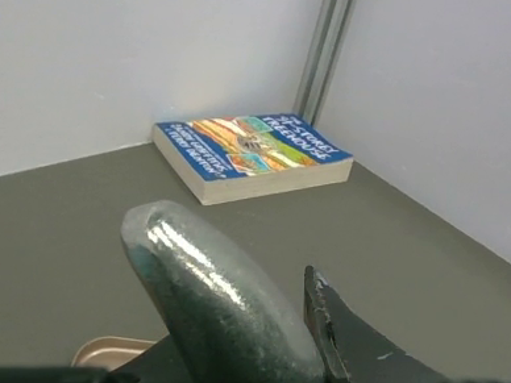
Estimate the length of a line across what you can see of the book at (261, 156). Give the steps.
Real span ≈ 20.8 cm
Endpoints: (171, 164), (343, 150)
Apparent span = √((343 - 171)² + (164 - 150)²) = 173 px
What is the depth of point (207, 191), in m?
0.52
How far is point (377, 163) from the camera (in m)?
0.70
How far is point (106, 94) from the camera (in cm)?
51.9
